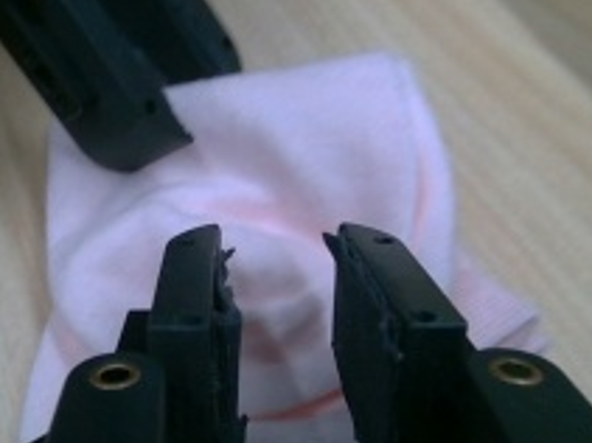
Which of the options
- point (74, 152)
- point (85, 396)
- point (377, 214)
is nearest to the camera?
point (85, 396)

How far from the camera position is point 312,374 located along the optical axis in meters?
0.10

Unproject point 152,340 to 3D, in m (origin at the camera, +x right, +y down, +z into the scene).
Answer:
(-0.016, 0.014, 0.068)

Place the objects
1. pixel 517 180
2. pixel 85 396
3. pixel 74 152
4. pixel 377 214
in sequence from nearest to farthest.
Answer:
pixel 85 396 < pixel 377 214 < pixel 74 152 < pixel 517 180

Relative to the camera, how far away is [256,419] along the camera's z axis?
9.7cm

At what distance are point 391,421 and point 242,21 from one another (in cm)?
13.4

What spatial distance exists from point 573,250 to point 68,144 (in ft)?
0.40

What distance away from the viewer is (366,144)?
0.363 ft

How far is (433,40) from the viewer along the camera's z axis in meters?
0.18

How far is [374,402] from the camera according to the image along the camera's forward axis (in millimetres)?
78

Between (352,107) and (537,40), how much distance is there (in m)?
0.10

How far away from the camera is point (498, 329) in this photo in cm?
11.6

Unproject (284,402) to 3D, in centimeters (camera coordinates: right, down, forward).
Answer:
(-0.2, 2.9, 9.8)

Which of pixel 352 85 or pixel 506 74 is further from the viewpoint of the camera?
pixel 506 74

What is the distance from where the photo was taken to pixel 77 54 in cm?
11.6

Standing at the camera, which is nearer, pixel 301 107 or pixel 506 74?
pixel 301 107

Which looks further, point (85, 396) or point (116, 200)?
point (116, 200)

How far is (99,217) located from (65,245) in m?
0.01

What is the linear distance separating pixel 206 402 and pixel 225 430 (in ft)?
0.04

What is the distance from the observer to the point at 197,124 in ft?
0.41

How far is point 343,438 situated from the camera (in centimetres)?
9.8

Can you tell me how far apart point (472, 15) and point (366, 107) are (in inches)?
3.70

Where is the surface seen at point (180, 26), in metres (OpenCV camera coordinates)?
(-0.026, -0.043, 0.134)
